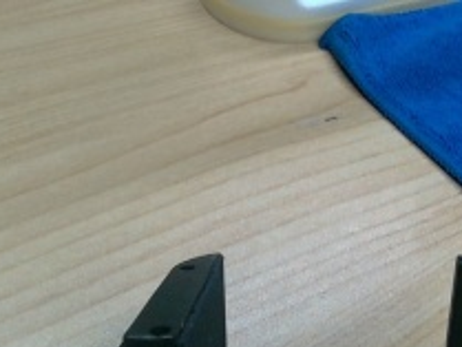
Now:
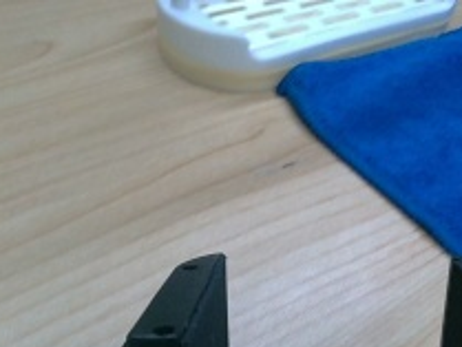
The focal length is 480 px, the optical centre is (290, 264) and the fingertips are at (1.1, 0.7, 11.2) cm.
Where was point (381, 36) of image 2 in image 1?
out of view
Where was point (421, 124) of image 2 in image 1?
out of view
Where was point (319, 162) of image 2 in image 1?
[363, 118]
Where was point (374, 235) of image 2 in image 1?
[419, 194]
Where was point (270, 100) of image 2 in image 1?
[313, 52]
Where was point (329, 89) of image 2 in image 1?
[375, 44]
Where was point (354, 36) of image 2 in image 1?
out of view
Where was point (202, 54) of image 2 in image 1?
out of view
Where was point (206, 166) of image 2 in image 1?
[247, 114]
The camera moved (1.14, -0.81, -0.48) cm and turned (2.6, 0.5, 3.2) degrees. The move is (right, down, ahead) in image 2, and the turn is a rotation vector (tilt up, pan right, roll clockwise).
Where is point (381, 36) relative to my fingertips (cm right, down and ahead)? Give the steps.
Match in image 1: out of view, so can't triangulate
Depth ≈ 22.7 cm
Right of the camera = (x - centre x) · depth / focal length = (381 - 290) · 22.7 / 480 = 4.3 cm
Down from the camera = (y - centre y) · depth / focal length = (36 - 264) · 22.7 / 480 = -10.8 cm
Offset = (right, down, depth) - fingertips = (4.3, -10.8, 22.7) - (1.1, 0.7, 11.2) = (3.2, -11.5, 11.5) cm
Would the fingertips close on that exact spot? no
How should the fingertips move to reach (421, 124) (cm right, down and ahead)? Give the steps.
Match in image 1: out of view, so can't triangulate
Depth ≈ 20.0 cm
Right of the camera = (x - centre x) · depth / focal length = (421 - 290) · 20.0 / 480 = 5.5 cm
Down from the camera = (y - centre y) · depth / focal length = (124 - 264) · 20.0 / 480 = -5.8 cm
Offset = (right, down, depth) - fingertips = (5.5, -5.8, 20.0) - (1.1, 0.7, 11.2) = (4.4, -6.5, 8.8) cm
Would the fingertips close on that exact spot? no
